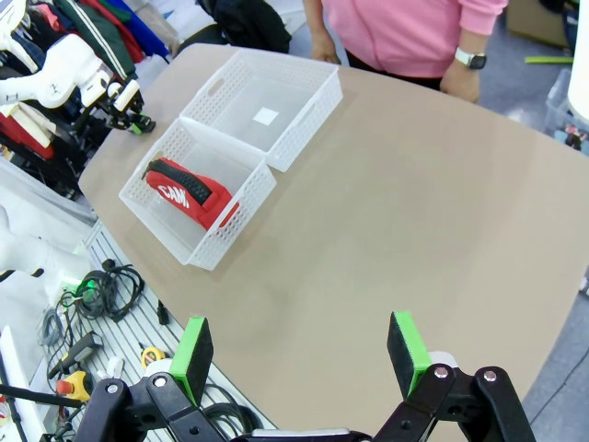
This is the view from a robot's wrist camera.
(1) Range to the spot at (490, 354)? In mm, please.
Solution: about 349 mm
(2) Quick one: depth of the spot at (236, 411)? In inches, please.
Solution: about 22.1 in
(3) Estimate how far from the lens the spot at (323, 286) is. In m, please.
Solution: about 0.475 m
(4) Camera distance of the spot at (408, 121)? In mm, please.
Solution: about 533 mm
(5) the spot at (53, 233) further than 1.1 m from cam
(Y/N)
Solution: Y
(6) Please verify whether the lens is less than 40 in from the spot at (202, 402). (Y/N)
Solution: Y
